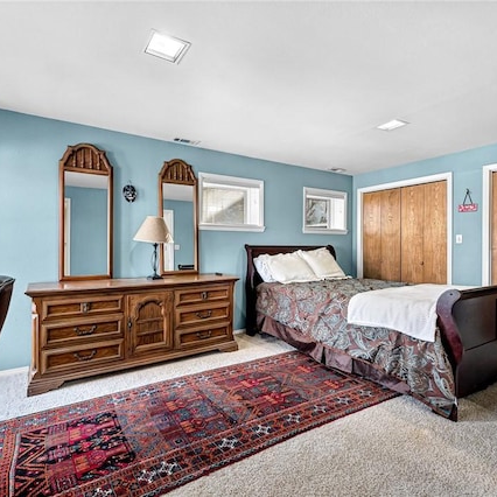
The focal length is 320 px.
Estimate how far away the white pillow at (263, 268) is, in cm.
411.7
